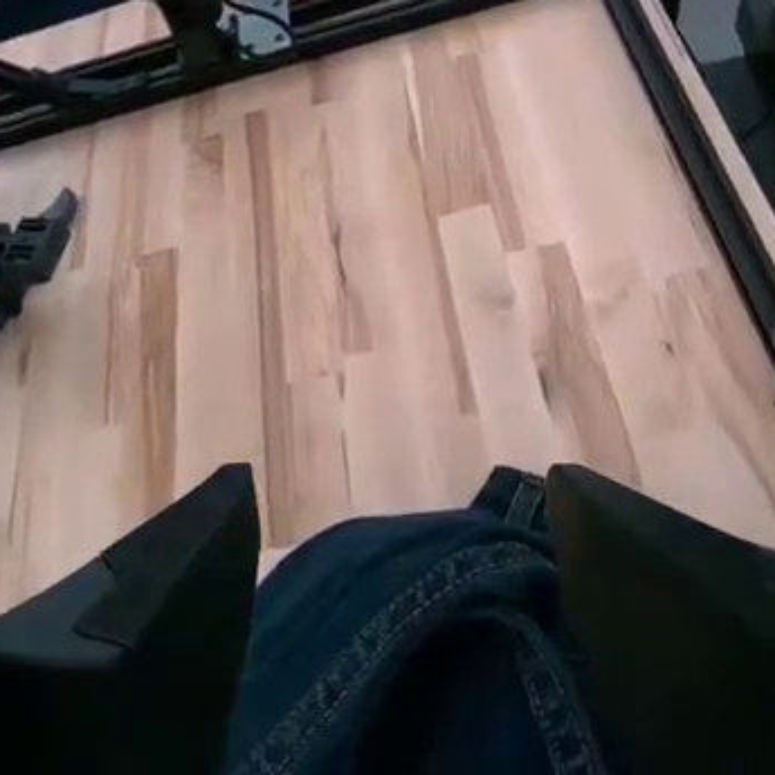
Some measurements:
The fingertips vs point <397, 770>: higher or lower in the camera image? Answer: higher
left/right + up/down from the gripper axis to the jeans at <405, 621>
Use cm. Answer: right 0.7 centimetres; down 8.0 centimetres
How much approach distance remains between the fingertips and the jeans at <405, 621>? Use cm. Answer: roughly 6.7 centimetres
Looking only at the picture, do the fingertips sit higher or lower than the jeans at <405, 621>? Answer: higher
